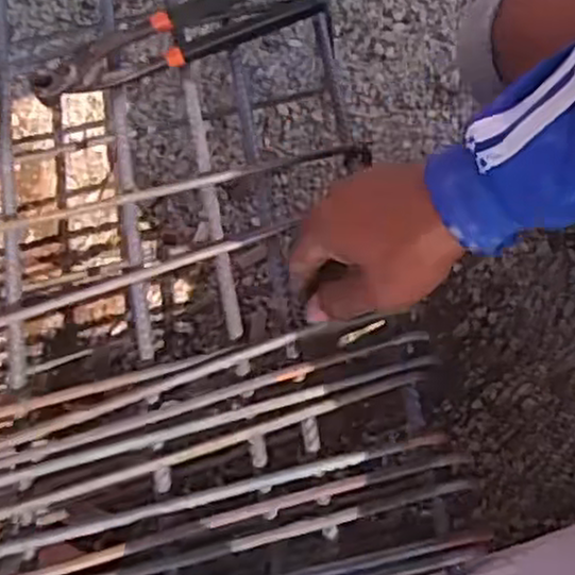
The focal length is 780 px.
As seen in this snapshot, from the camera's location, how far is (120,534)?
0.471m

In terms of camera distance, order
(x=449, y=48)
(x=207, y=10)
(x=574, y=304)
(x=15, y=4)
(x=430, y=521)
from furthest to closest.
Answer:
(x=15, y=4) > (x=449, y=48) > (x=574, y=304) > (x=207, y=10) > (x=430, y=521)

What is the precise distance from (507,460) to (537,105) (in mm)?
376

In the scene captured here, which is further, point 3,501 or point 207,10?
point 207,10

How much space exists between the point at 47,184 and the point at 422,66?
1.307 ft

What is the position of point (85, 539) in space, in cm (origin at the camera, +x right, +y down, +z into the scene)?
(-11.2, 14.0, 47.4)

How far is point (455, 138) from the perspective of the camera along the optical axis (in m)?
0.746

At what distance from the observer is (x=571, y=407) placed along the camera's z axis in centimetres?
65.7

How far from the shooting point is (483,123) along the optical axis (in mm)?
373

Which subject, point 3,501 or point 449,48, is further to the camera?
point 449,48

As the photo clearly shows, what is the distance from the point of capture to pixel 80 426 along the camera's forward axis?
0.492m

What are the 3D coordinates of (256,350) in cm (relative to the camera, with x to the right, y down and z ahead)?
(-1.8, 3.7, 48.6)

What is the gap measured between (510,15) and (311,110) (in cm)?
35.4

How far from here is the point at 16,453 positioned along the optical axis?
1.624 ft

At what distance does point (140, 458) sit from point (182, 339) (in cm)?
24.9

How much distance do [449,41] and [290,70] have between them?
6.64 inches

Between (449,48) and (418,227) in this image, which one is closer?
(418,227)

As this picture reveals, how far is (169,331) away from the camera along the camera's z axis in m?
0.730

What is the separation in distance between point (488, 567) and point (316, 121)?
47.0cm

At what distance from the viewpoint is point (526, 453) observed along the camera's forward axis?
0.652 m

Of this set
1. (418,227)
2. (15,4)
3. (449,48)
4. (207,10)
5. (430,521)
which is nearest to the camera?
(418,227)

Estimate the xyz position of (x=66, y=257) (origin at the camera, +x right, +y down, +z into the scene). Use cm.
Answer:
(-21.0, -3.2, 77.2)

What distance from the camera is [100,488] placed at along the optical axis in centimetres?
48.2
